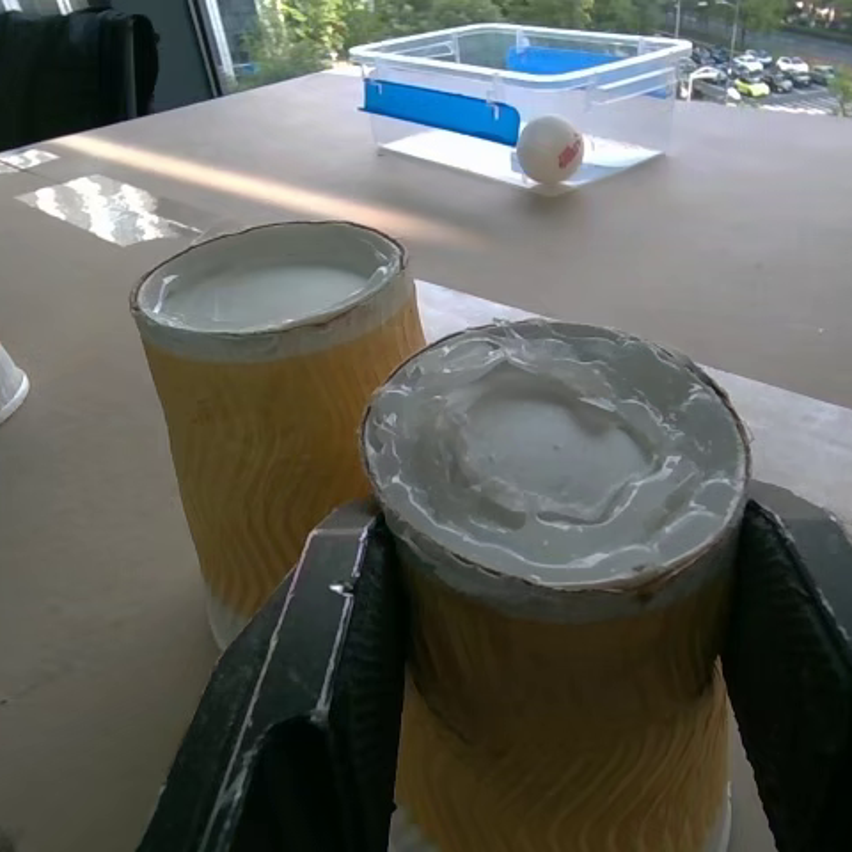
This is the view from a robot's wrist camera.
Please work out how wide the small white ball is. Use a full sentence. Answer: To fit around the small white ball, the fingers should spread 38 millimeters.
Guess how far the small white ball is from the lens. Use a full sentence. Answer: The depth of the small white ball is 391 millimeters.
